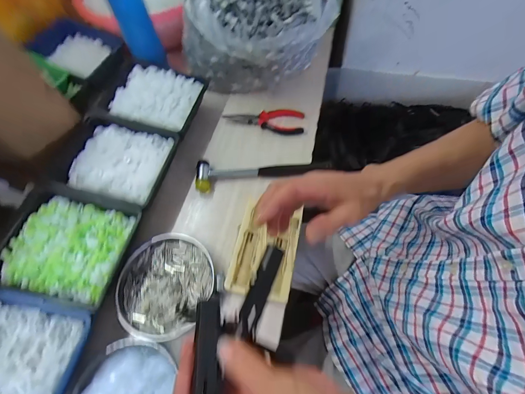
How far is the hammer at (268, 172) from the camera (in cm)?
46.0
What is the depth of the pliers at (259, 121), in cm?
51.8
